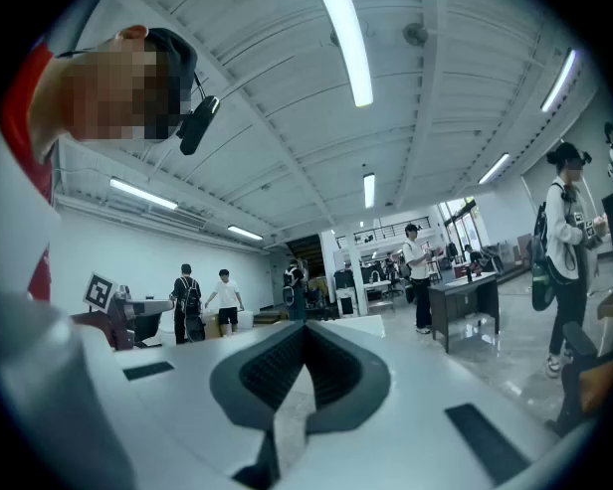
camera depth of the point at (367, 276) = 4099 mm.
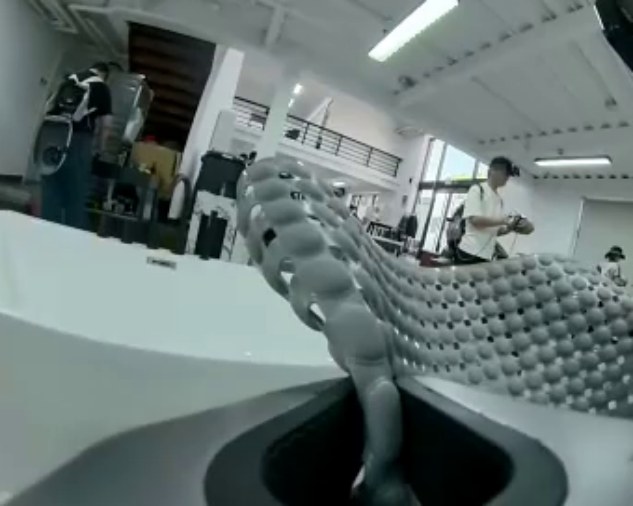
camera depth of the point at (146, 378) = 452 mm.
